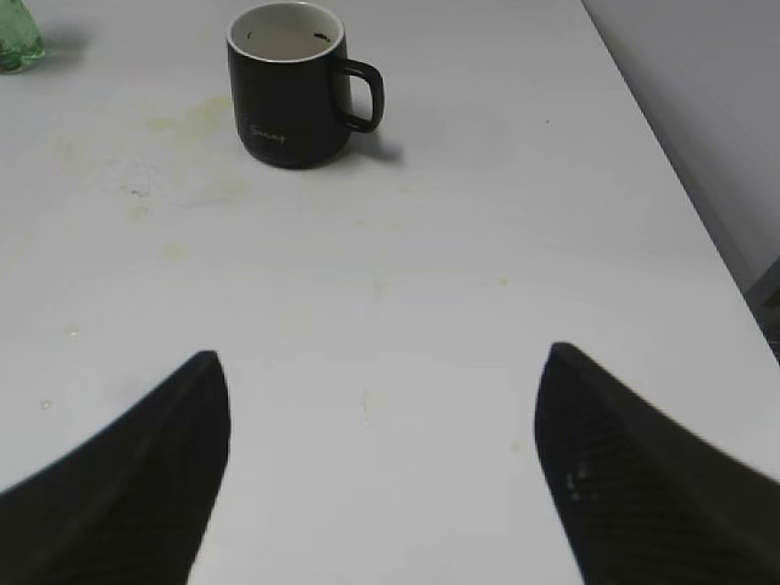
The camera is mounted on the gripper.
remaining gripper advance to the black mug at <290, 67> (inches): 12.1
the handle at <347, 67> distance (gripper tips) (inches): 13.0
the black mug at <290, 67> L/R of the gripper: left
gripper-frame up/down to the black mug at <290, 67> (inches; use signs: + is up): 1.3
